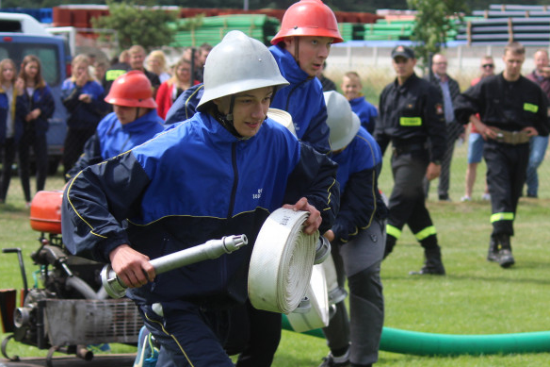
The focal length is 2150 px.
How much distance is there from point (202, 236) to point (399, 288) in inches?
498

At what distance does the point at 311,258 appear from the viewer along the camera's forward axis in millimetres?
8783

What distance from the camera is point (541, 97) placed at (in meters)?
23.9

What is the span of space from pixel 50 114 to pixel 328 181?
73.2ft

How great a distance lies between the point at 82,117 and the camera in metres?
30.7

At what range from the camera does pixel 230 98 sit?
26.5 ft

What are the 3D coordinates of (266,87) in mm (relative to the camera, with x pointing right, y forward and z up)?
(-33, 8084, 360)

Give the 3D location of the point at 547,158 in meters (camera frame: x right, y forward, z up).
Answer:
(6.95, 54.81, 0.65)

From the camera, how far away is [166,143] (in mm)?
7999

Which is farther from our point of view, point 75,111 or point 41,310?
point 75,111

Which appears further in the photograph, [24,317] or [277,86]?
[24,317]

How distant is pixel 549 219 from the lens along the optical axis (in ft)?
106

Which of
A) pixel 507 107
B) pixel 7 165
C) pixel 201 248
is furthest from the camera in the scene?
pixel 7 165

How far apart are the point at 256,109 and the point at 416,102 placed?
14267 mm

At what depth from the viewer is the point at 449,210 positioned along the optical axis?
32.8 metres

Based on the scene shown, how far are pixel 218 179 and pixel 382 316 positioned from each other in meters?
4.81

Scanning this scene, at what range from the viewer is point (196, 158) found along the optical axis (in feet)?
26.4

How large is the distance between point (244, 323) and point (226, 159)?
3.23ft

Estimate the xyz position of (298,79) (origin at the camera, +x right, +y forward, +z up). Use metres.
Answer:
(0.12, 11.24, 0.54)

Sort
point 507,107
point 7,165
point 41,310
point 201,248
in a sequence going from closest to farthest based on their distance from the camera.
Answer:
point 201,248
point 41,310
point 507,107
point 7,165

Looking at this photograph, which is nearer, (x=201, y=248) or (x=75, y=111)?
(x=201, y=248)

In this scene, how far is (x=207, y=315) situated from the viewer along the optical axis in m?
8.41

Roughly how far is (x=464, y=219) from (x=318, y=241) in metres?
22.4
